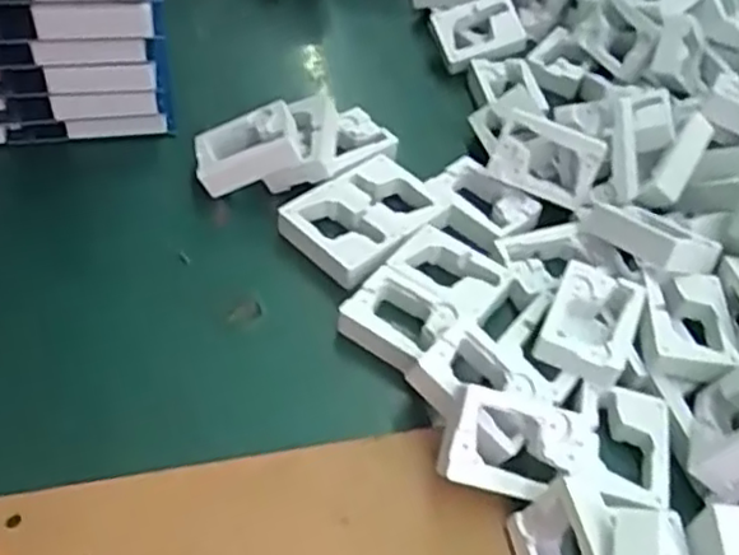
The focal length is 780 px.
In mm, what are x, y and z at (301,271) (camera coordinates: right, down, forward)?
(-37, -3, 417)

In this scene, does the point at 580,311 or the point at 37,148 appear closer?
the point at 580,311

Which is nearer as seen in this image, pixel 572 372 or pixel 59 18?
pixel 572 372

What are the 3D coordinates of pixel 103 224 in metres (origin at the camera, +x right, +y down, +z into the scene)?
(-0.145, -0.029, 0.423)

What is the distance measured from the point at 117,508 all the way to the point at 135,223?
16.5 cm

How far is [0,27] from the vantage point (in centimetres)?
40.8

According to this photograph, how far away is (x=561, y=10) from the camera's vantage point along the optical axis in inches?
22.92

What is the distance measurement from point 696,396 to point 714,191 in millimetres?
128

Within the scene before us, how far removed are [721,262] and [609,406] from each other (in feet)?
0.332

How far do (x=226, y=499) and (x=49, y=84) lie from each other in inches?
10.20

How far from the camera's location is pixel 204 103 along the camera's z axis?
53.5 cm

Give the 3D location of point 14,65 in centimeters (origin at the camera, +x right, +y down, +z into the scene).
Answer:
(-19.3, -11.5, 42.2)

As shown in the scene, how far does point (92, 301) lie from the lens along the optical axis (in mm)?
389

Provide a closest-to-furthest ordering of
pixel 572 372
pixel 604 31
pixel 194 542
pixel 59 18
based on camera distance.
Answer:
1. pixel 194 542
2. pixel 572 372
3. pixel 59 18
4. pixel 604 31

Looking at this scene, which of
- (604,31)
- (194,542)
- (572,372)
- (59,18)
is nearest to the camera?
(194,542)

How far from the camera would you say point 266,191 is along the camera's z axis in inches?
17.63

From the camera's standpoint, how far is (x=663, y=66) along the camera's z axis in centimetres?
49.6

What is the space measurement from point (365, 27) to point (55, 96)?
0.836ft

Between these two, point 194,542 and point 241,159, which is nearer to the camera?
point 194,542

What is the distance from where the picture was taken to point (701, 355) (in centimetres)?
35.9

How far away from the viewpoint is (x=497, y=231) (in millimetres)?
431

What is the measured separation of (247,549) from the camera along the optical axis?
308mm

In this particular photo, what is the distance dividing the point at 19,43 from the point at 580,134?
0.304 meters
